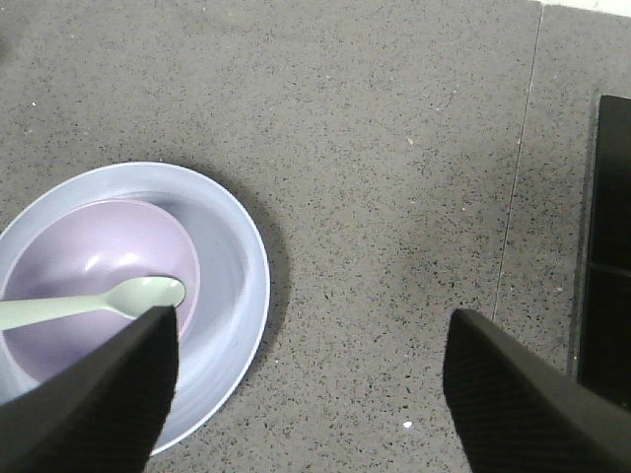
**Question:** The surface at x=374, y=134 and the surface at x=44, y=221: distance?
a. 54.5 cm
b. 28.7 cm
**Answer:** b

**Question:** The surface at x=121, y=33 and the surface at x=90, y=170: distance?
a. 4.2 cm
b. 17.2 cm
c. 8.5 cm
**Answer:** b

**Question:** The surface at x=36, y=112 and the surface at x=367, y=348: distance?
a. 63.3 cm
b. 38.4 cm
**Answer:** b

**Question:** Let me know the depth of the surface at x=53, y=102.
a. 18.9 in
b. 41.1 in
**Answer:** a

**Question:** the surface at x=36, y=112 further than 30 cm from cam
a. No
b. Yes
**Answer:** b

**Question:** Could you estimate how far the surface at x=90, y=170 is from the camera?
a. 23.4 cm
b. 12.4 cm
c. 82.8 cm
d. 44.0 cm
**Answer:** d

